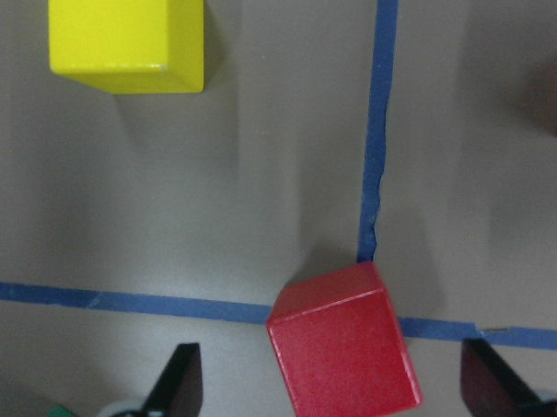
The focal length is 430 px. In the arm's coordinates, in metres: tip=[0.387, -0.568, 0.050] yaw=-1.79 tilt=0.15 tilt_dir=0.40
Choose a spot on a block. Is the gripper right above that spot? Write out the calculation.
Block: at (342, 344)
Spot straight below the gripper: (328, 345)
Offset right in the picture ~ 0.006 m
Offset up in the picture ~ 0.000 m
Picture right, in the arm's axes = (cos(yaw), sin(yaw)) = (cos(-1.79), sin(-1.79)) = (-0.217, -0.976)
Picture up, in the arm's axes = (-sin(yaw), cos(yaw)) = (0.976, -0.217)
Move = offset right * picture right + offset up * picture up = 0.006 * (-0.217, -0.976) + 0.000 * (0.976, -0.217) = (-0.001, -0.006) m
Target = tip + move = (0.387, -0.568) + (-0.001, -0.006) = (0.386, -0.574) m
Length of the move = sqrt((-0.001)**2 + (-0.006)**2) = 0.006 m
Lined up (within 0.02 m)? 0.006 < 0.02, so yes
